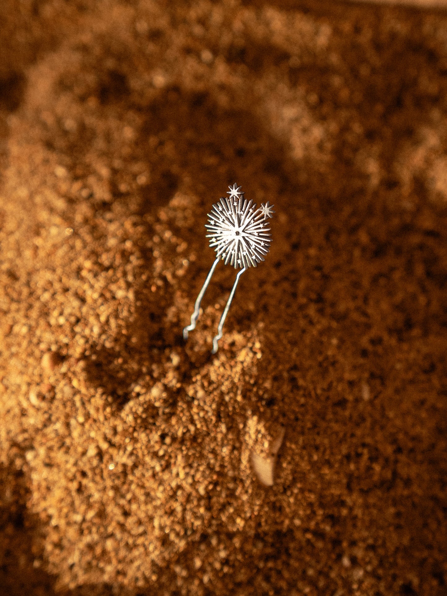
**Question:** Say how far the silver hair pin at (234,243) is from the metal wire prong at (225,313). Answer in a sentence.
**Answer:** The distance of the silver hair pin at (234,243) from the metal wire prong at (225,313) is about 3.6 cm.

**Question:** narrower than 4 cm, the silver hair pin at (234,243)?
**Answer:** yes

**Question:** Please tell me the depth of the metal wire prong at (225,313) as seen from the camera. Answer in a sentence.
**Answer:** The metal wire prong at (225,313) sits 22.9 cm from the camera.

